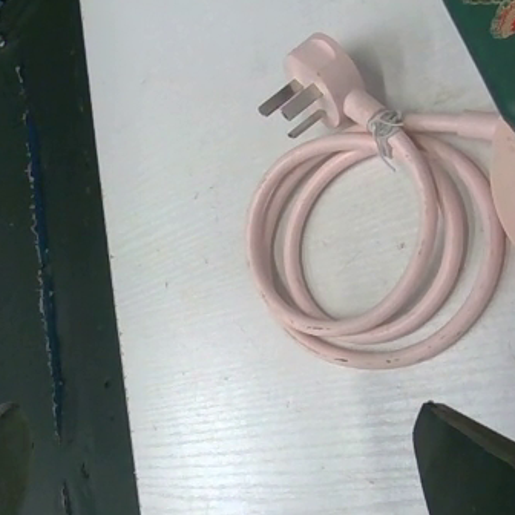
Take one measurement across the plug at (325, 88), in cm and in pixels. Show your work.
Actual span ≈ 3.4 cm
Edge pixels: (287, 120), (354, 66)
Span in pixels = √((354 − 287)² + (120 − 66)²) = 86 px
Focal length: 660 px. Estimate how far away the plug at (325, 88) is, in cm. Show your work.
Depth = focal length × actual span / span in pixels = 660 × 3.4 / 86 = 26.1 cm
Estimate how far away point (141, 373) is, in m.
0.36
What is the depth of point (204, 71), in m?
0.34
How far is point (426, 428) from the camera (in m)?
0.14
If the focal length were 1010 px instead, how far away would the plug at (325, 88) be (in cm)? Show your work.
Depth = focal length × actual span / span in pixels = 1010 × 3.4 / 86 = 39.9 cm
